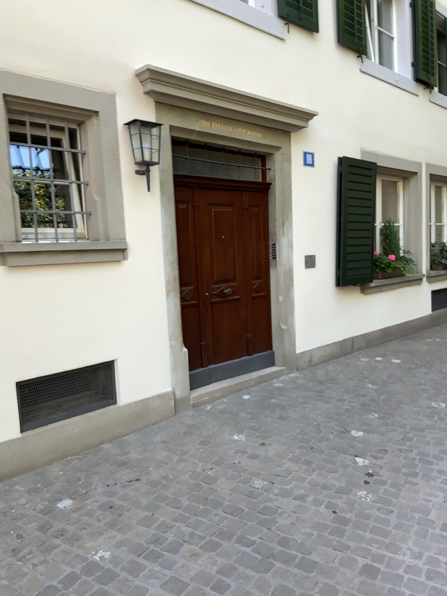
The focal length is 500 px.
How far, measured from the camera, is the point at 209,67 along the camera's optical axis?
14.5 feet

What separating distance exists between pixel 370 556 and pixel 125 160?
3096mm

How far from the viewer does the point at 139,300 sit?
402 centimetres

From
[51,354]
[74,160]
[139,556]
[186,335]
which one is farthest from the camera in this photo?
[186,335]

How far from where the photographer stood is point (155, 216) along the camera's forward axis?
411 cm

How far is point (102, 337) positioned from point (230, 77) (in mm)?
2652

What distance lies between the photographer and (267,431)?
12.7 ft

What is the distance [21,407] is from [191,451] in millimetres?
1240

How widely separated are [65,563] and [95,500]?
1.82ft

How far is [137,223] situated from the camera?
3.98m

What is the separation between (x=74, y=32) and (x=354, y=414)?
3613 mm

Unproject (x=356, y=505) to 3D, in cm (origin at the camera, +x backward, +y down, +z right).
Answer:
(-280, 117, 74)

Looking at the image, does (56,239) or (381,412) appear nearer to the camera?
(56,239)

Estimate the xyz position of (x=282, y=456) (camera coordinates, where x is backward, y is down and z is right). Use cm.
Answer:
(-342, 110, 39)

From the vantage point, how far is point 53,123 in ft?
11.9

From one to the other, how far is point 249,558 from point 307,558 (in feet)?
0.90

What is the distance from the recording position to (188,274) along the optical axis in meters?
4.62

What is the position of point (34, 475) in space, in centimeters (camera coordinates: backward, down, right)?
(-326, 117, -124)

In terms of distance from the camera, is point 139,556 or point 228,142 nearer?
point 139,556

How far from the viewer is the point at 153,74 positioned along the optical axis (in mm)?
3887

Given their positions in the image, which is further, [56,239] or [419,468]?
[56,239]

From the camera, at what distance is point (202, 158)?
183 inches

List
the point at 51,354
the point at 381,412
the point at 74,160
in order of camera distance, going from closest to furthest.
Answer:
1. the point at 51,354
2. the point at 74,160
3. the point at 381,412
